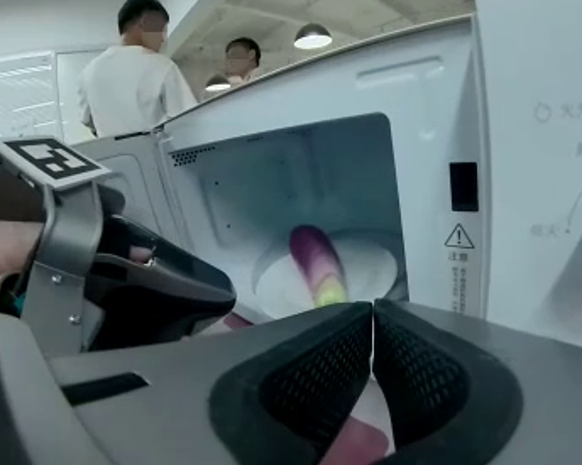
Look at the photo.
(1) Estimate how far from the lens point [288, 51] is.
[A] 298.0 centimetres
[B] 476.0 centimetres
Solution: [B]
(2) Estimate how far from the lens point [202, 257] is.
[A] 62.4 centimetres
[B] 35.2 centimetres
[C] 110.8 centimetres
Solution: [B]
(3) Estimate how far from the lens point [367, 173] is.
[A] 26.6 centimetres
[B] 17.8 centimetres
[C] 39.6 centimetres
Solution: [C]
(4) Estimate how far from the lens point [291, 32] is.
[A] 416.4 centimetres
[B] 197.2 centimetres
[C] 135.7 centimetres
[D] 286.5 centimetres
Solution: [A]
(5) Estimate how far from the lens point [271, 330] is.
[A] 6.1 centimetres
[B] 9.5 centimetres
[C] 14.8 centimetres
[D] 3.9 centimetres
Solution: [B]
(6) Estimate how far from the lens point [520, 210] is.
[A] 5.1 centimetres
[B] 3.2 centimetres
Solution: [A]
